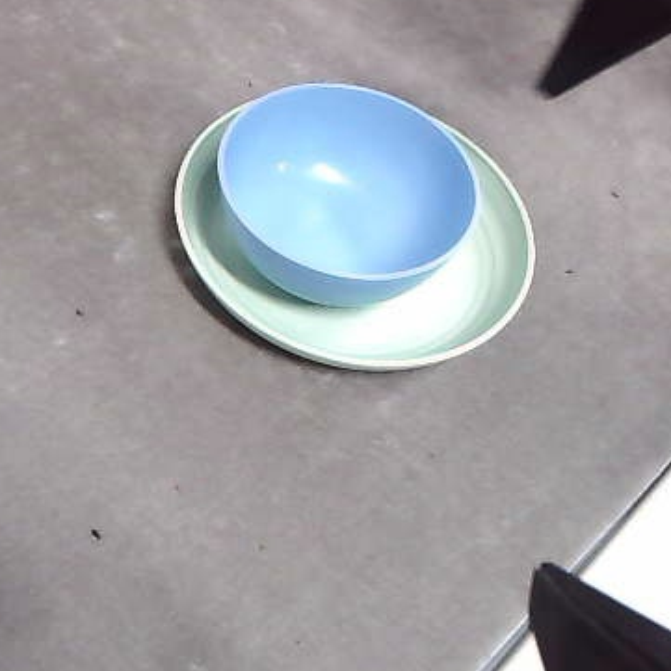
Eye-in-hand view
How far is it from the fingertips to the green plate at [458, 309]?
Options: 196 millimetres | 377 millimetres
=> 377 millimetres
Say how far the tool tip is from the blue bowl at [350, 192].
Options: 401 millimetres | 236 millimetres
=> 401 millimetres
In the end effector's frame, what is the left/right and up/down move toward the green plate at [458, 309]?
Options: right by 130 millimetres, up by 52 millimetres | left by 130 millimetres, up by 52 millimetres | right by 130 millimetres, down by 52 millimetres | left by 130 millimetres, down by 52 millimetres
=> right by 130 millimetres, down by 52 millimetres
